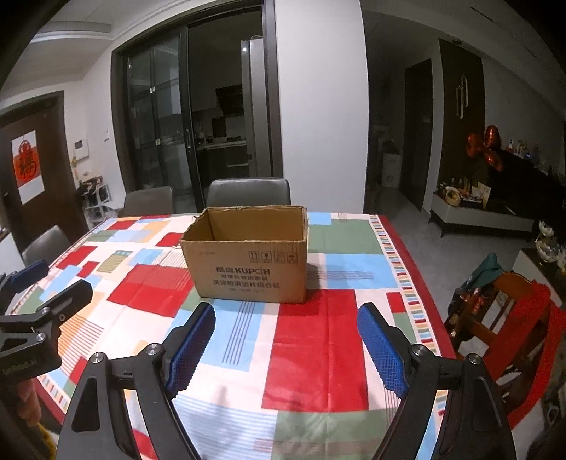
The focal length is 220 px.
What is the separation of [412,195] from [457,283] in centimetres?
184.4

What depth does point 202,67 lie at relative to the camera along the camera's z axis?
2.61m

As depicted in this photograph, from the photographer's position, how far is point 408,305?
1.294 ft

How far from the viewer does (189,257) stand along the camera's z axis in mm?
384

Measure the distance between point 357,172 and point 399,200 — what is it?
1.85 metres

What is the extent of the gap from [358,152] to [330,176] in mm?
262

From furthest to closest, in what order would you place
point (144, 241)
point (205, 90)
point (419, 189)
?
point (205, 90) → point (419, 189) → point (144, 241)

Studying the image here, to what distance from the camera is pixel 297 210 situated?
469 mm

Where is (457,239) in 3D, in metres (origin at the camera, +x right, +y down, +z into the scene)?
(1.924, -0.052, 1.904)

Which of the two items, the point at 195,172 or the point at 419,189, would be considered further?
the point at 419,189

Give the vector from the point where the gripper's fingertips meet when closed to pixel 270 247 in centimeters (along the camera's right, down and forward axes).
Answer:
(-2.6, -3.0, 22.5)

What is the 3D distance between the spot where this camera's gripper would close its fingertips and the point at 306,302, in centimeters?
31.7

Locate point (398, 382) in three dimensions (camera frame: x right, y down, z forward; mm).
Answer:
(43, 53, 63)

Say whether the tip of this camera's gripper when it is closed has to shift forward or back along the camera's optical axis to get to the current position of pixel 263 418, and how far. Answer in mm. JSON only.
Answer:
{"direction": "forward", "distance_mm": 106}

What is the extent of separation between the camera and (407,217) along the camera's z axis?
2.37 meters

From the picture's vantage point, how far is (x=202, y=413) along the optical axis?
23.4cm

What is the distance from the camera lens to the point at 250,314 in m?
0.41

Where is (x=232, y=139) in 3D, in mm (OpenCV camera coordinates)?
(-958, -1841, 3486)

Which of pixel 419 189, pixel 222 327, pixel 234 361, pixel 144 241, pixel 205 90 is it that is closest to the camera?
pixel 234 361

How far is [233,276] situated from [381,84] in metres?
3.84

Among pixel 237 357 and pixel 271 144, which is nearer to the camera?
pixel 237 357

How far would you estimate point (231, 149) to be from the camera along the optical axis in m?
3.29

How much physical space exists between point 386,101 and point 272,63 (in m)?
2.66

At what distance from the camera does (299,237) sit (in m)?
0.51

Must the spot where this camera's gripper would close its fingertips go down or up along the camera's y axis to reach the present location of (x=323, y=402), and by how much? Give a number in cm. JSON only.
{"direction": "down", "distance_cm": 19.4}

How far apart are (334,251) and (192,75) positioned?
4.04m

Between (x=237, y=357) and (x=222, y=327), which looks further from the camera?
(x=222, y=327)
